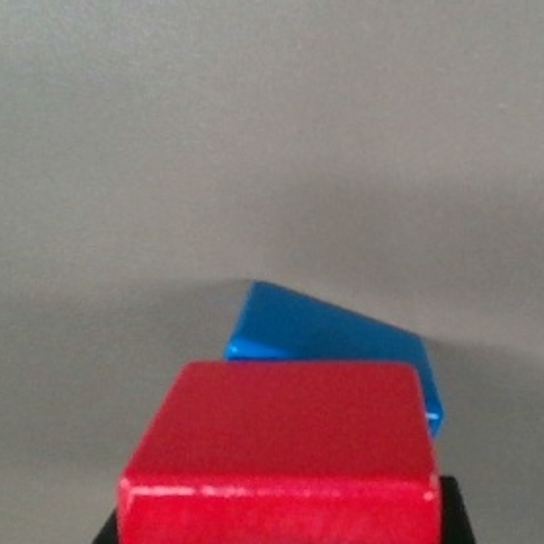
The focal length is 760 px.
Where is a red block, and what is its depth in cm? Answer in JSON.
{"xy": [279, 507], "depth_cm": 11.7}
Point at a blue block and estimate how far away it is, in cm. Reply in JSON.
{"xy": [283, 326], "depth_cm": 18.1}
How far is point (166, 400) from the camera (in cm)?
14.3
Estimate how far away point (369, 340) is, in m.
0.193
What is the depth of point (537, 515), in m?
0.218
